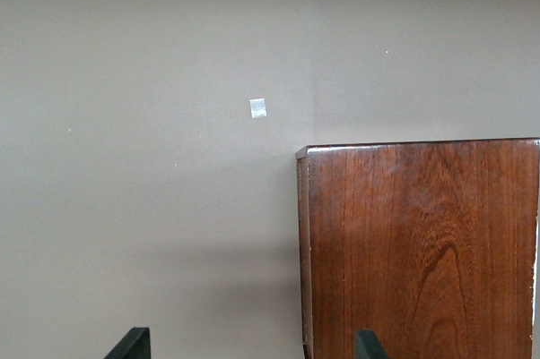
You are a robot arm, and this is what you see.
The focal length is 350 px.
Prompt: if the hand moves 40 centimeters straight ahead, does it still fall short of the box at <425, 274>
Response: nope

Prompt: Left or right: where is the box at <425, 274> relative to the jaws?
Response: Right, no doubt.

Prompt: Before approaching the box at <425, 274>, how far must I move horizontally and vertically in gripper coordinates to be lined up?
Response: Move 17.9 centimeters to the right and 3.5 centimeters down.

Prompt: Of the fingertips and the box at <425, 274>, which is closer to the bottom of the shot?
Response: The fingertips are closer to the bottom edge than the box at <425, 274>.

